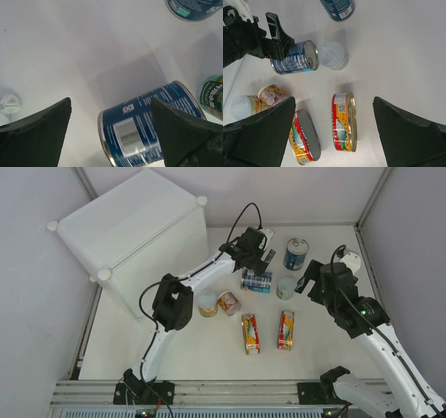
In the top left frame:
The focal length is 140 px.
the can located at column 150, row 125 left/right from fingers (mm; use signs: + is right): +41
